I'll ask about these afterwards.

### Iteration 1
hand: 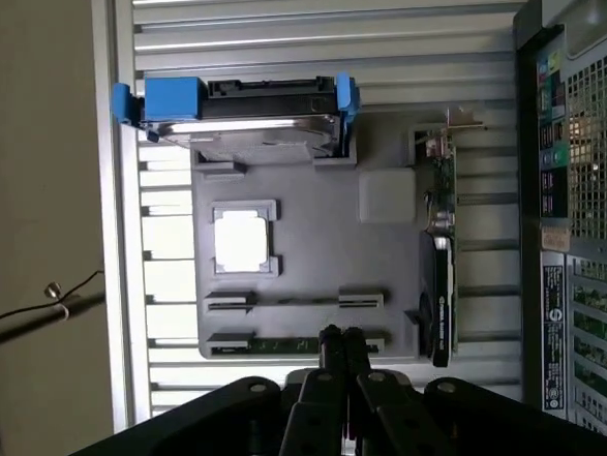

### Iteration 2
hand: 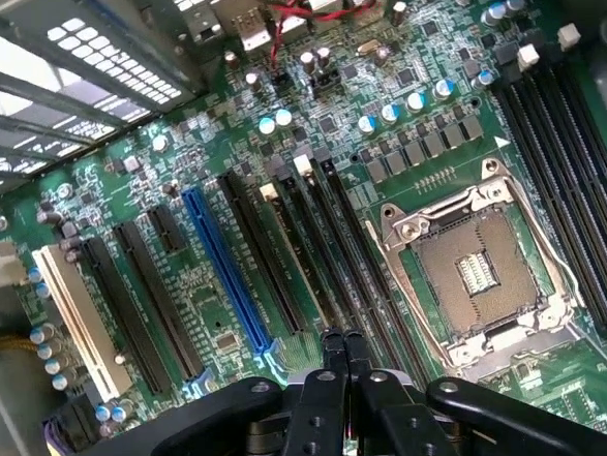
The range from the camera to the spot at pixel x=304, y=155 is 191mm.
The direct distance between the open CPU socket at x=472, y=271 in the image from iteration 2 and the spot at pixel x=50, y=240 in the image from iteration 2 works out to 224mm.
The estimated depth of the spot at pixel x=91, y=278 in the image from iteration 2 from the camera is 221mm.
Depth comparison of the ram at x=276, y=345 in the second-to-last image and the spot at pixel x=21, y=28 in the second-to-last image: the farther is the spot at pixel x=21, y=28 in the second-to-last image.
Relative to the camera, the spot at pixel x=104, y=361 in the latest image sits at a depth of 210mm.
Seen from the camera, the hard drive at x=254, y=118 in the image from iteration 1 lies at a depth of 197mm.
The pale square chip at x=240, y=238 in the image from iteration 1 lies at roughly 335mm from the camera.
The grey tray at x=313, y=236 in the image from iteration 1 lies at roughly 343mm from the camera.
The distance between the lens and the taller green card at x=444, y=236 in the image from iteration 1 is 270mm.
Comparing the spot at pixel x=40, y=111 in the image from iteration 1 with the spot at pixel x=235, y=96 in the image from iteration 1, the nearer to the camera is the spot at pixel x=235, y=96 in the image from iteration 1.
